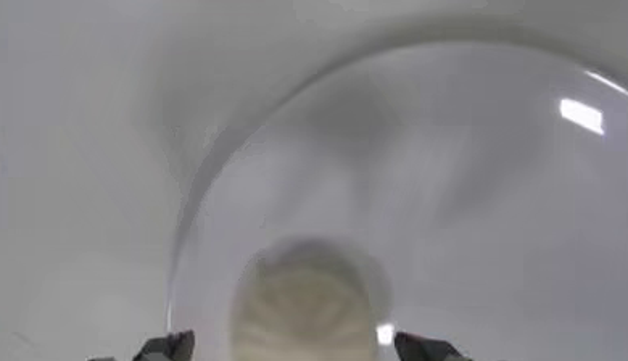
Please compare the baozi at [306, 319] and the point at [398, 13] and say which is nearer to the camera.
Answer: The baozi at [306, 319] is nearer the lens.
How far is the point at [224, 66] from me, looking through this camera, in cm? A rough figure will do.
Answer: I'd estimate 31 centimetres.
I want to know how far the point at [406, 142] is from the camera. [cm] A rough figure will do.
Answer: Maybe 30 centimetres.
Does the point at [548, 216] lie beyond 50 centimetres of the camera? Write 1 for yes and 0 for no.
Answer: 0
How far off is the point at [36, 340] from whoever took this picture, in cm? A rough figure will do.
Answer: It's roughly 30 centimetres from the lens.
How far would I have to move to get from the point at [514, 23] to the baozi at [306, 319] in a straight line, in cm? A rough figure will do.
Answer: About 21 centimetres.
